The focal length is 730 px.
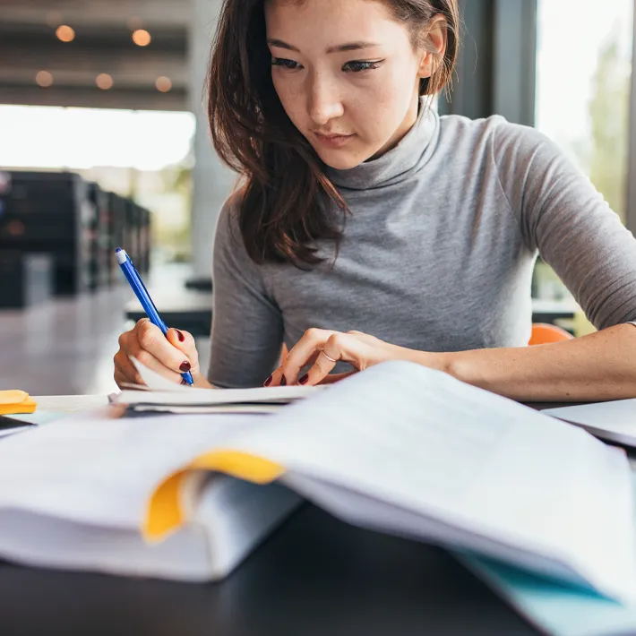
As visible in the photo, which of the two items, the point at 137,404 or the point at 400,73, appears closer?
the point at 137,404

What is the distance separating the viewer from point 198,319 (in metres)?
1.64

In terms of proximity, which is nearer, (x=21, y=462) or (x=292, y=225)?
(x=21, y=462)

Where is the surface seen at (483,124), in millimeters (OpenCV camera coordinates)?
(277, -323, 1218)

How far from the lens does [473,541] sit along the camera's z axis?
0.32m

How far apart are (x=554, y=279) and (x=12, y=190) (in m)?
7.91

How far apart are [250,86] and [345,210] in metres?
0.24

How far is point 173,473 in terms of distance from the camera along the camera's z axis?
31cm

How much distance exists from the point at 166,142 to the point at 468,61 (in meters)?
14.4

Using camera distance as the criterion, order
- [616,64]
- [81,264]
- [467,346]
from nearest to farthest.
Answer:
1. [467,346]
2. [616,64]
3. [81,264]

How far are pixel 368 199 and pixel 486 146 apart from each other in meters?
0.21

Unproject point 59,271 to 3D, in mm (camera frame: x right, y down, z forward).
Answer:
(-3285, -586, 9242)

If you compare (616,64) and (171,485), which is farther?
(616,64)

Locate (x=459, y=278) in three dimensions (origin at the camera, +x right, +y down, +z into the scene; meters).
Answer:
(0.22, -0.06, 1.16)

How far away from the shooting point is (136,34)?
11656 mm

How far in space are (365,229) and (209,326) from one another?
2.11ft

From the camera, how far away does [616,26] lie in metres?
2.51

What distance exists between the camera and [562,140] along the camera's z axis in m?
2.69

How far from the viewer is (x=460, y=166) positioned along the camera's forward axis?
3.88 ft

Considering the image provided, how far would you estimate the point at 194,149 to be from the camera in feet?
17.3

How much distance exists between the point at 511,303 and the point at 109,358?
12.6 feet

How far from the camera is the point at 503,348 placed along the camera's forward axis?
0.80 meters

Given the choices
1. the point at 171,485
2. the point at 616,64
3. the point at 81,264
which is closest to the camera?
the point at 171,485
